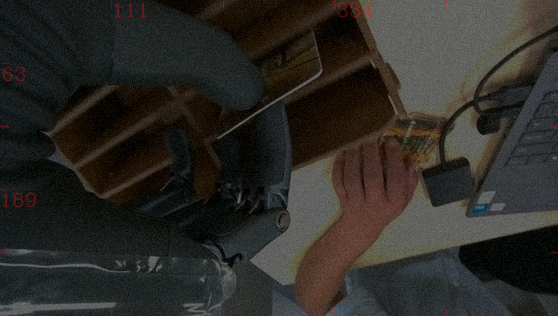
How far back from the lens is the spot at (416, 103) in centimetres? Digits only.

32.4

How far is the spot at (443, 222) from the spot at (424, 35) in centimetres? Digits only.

31.2

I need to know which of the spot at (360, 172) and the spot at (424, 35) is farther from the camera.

spot at (360, 172)

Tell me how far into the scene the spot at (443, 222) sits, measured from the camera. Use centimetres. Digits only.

46.2

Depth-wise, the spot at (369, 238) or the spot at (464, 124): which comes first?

spot at (464, 124)

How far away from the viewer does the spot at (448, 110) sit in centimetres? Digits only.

32.9

